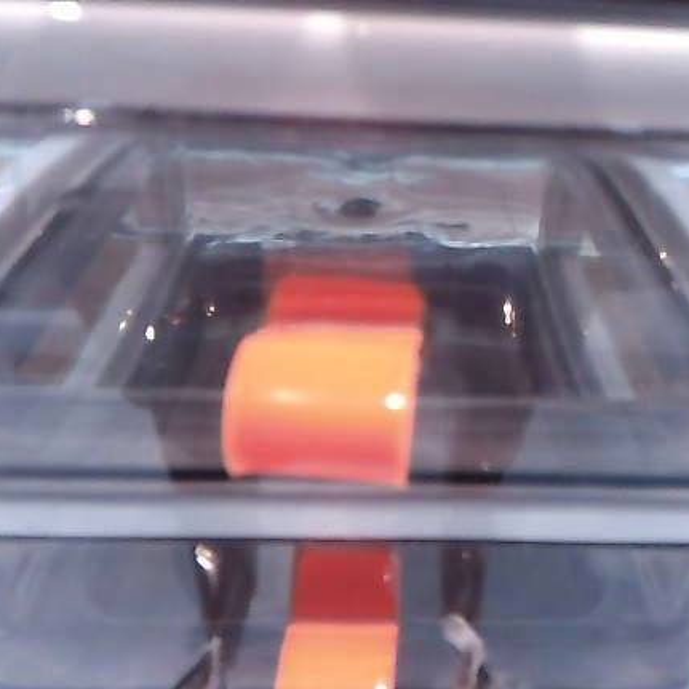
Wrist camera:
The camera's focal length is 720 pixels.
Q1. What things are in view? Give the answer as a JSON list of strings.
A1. ["rounded orange object", "red strip-like shapes", "orange shape at the bottom edge", "pale horizontal bars", "dark area behind the orange object"]

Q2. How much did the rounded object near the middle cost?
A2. The photo can't tell me what it cost.

Q3. How much more must the gripper move forward for its fingers to be level with the spot @ (x=127, y=617)? Use cm. Digits only.
A3. 1.5

Q4. L/R offset to the spot @ (x=127, y=617) from the tips? Use cm.
A4. 3.4 to the left

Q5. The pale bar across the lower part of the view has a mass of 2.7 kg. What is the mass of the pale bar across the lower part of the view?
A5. The pale bar has a mass of 2.7 kg.

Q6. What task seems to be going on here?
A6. Unclear, perhaps handling a rounded object

